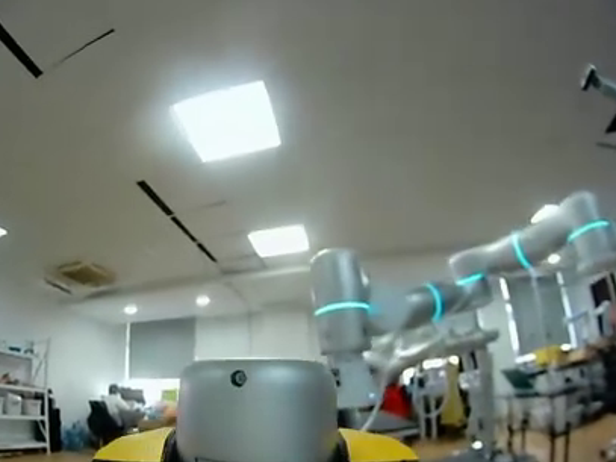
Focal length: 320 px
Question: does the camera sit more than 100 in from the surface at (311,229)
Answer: yes

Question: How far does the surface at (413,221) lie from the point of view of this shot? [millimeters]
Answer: approx. 3501 mm

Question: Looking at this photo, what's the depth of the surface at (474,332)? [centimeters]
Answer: approx. 189.7 cm

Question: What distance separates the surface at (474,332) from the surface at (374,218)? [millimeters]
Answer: approx. 1734 mm

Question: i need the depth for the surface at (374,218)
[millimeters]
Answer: approx. 3389 mm

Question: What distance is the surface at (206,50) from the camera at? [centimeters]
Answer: approx. 156.3 cm

